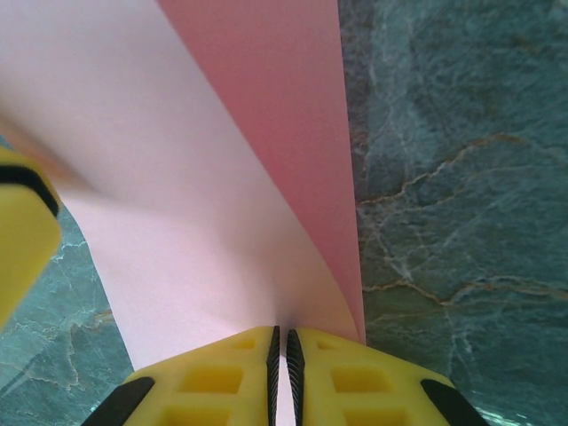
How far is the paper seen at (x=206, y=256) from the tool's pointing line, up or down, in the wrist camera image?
0.019 meters up
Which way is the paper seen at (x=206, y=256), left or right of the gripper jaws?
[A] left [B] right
[A] left
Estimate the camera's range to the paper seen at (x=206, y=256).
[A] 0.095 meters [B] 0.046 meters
[A] 0.095 meters
